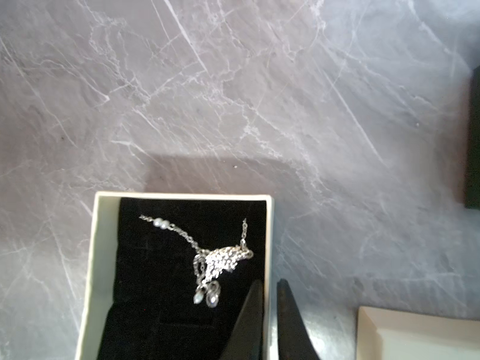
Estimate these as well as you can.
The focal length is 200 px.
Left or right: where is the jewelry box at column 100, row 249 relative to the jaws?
left
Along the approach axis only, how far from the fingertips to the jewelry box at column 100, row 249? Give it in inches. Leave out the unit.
0.5
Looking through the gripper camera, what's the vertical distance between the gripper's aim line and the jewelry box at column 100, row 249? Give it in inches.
0.4 up
